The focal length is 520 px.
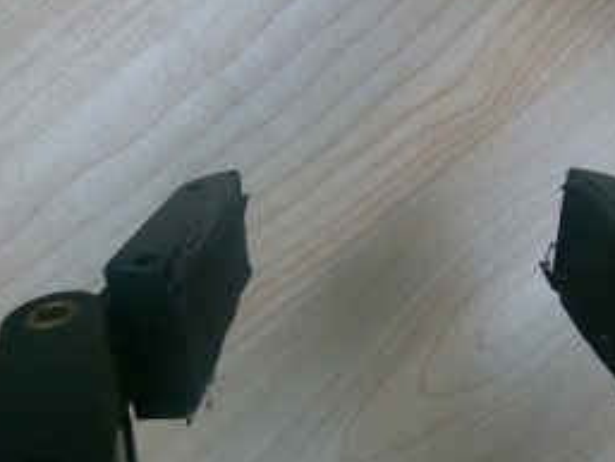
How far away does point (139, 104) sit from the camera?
0.162m

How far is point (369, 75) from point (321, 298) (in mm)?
68

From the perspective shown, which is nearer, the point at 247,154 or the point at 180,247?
the point at 180,247

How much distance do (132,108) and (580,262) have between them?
13.2 cm

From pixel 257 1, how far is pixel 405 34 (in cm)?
4.6

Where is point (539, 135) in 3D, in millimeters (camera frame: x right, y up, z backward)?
(69, 29, -147)

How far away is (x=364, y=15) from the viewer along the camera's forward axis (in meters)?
0.154

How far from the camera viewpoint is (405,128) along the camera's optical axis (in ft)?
0.499

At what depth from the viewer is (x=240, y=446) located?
15.7 centimetres

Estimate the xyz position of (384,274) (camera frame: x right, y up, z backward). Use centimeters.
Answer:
(2.3, -1.3, -15.2)

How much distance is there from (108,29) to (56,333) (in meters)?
0.121

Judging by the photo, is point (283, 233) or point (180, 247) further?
point (283, 233)

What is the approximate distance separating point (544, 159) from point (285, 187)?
7.8 centimetres

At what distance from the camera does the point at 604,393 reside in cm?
14.4

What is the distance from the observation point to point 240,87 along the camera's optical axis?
15.8 cm

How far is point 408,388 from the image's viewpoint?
0.151 m

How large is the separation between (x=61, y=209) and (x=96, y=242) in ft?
0.049

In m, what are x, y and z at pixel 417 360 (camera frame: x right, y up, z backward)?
(0.033, -0.038, -0.151)

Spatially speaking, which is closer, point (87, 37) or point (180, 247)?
point (180, 247)

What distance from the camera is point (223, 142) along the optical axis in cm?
15.9

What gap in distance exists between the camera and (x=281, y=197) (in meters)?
0.157
